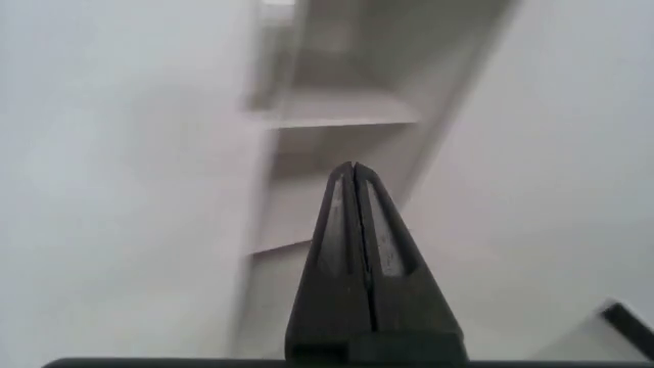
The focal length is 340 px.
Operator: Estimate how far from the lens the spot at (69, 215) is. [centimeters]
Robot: Close to 16.5 cm.
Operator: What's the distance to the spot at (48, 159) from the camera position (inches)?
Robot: I'd say 5.9 in.
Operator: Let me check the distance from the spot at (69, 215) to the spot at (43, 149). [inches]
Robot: It comes to 1.4 in.
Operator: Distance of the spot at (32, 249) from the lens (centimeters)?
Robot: Depth: 16.7 cm.
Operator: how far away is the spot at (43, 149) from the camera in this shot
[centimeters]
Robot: 14.8 cm, roughly.
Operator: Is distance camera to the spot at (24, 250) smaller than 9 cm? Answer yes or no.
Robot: no
